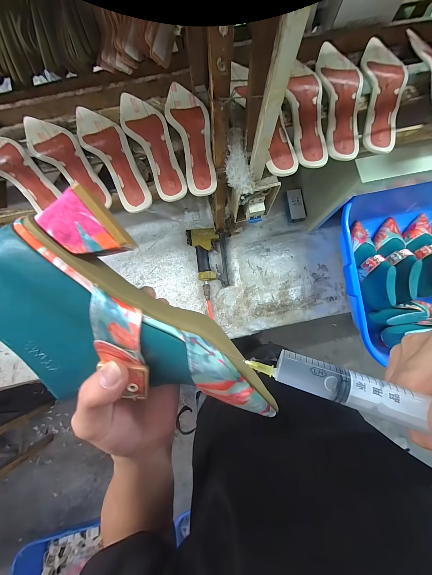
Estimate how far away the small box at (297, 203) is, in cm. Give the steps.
Edges: (292, 189), (298, 221)
Actual size: about 11.2 cm
Size in pixels = sqrt((298 - 292)^2 + (221 - 189)^2) = 33 px
Focal length: about 220 px
Depth = focal length * actual size / size in pixels = 220 * 11.2 / 33 = 74.7 cm
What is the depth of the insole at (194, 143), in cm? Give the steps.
Edges: (175, 82), (212, 194)
Actual size: about 24.3 cm
Size in pixels = sqrt((212 - 175)^2 + (194 - 82)^2) = 118 px
Depth = focal length * actual size / size in pixels = 220 * 24.3 / 118 = 45.3 cm
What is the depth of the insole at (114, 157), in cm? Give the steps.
Edges: (78, 106), (148, 208)
Actual size: about 24.9 cm
Size in pixels = sqrt((148 - 78)^2 + (208 - 106)^2) = 124 px
Depth = focal length * actual size / size in pixels = 220 * 24.9 / 124 = 44.2 cm
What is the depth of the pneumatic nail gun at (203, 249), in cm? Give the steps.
Edges: (203, 228), (208, 282)
Actual size: about 17.9 cm
Size in pixels = sqrt((208 - 203)^2 + (282 - 228)^2) = 54 px
Depth = focal length * actual size / size in pixels = 220 * 17.9 / 54 = 72.9 cm
